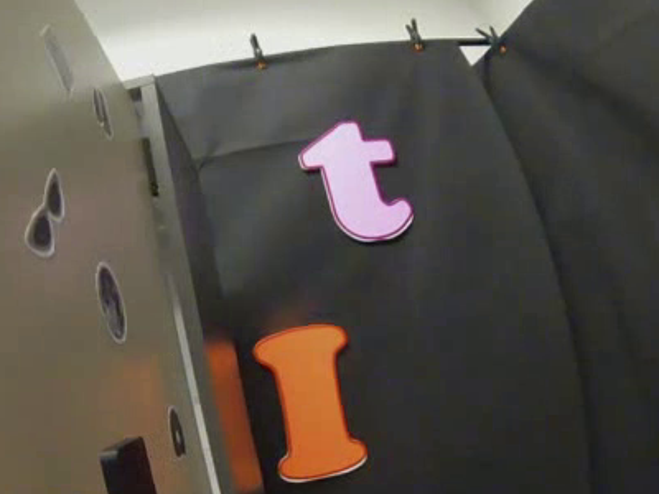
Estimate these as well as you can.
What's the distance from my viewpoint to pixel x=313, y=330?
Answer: Close to 712mm.
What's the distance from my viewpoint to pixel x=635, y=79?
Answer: Close to 719mm.
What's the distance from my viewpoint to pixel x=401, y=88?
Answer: Close to 887mm.
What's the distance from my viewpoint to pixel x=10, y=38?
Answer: Close to 178mm.
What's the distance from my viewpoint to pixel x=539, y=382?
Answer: Close to 759mm.
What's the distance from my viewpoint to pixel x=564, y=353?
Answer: Close to 783mm.
